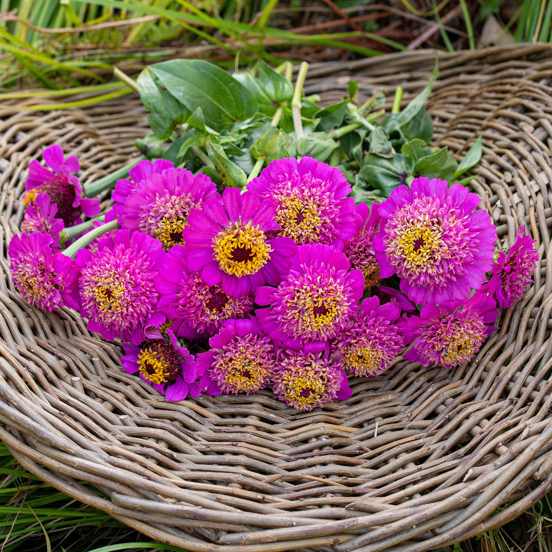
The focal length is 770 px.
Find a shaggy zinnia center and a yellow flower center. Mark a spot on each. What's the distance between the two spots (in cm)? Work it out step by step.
Shaggy zinnia center: pixel (427, 242), depth ≈ 45.4 cm
Yellow flower center: pixel (241, 250), depth ≈ 45.3 cm
Gap across the image ≈ 11.1 cm
Depth gap = 45.4 - 45.3 = 0.1 cm
Distance = √(gap across the image² + depth gap²) = √(11.1² + 0.1²) = 11.1 cm
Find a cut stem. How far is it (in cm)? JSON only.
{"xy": [298, 99], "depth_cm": 57.7}
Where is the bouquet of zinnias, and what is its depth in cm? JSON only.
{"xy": [267, 277], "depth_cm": 47.1}
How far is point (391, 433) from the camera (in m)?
0.48
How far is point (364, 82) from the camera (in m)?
0.72
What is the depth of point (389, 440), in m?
0.48
